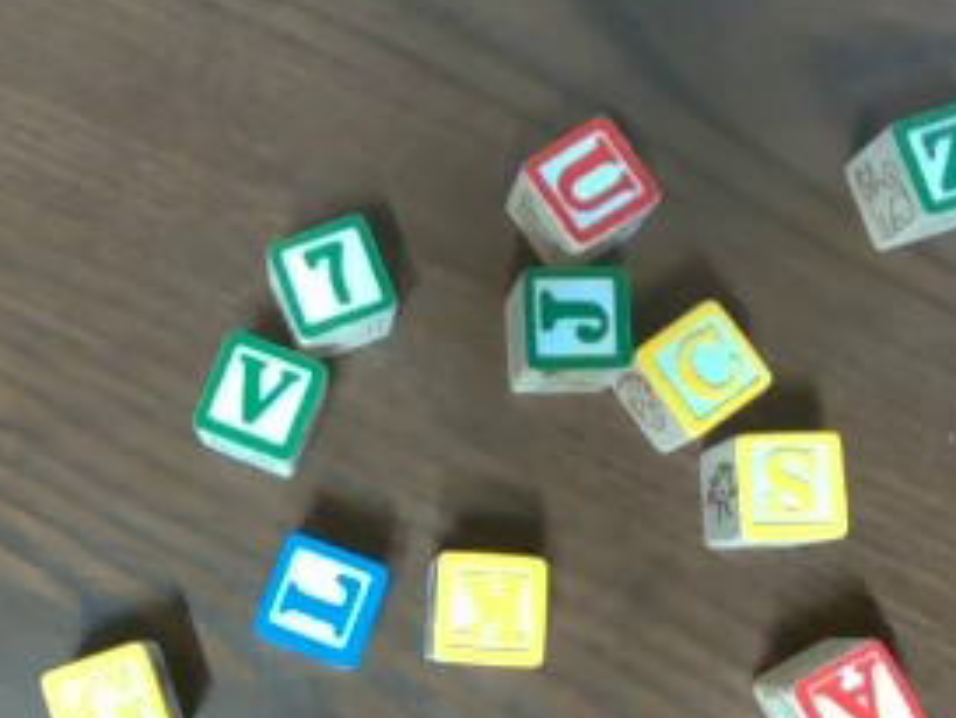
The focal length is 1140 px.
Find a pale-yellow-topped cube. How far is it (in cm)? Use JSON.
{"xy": [113, 705], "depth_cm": 31.1}
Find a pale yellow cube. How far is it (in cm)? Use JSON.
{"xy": [775, 488], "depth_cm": 31.7}
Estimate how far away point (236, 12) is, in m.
0.36
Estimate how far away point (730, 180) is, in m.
0.36
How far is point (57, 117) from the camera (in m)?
0.36
